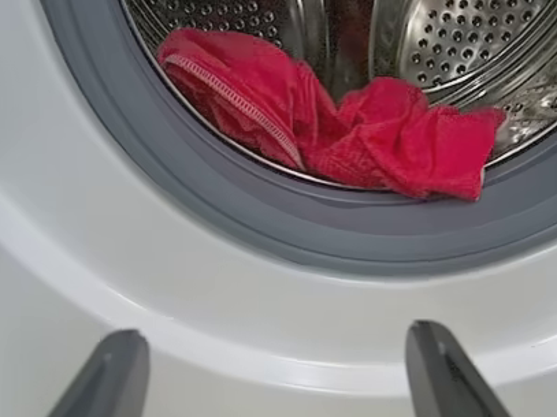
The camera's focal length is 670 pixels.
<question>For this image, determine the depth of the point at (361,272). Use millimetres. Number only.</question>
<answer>368</answer>
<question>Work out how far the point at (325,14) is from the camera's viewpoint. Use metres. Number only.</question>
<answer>0.628</answer>
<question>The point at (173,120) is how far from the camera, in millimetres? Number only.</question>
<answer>326</answer>
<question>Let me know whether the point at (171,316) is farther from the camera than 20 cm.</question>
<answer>yes</answer>
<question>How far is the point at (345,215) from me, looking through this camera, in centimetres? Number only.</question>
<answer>36.8</answer>
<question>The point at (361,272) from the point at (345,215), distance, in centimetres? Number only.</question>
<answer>3.3</answer>
